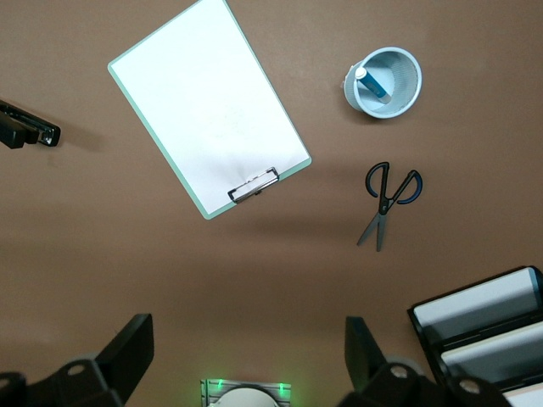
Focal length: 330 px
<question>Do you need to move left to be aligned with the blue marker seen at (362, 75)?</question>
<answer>no</answer>
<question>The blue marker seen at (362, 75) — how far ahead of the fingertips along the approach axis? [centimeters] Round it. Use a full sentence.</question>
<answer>The along-axis distance from the fingertips to the blue marker seen at (362, 75) works out to 28 cm.</answer>
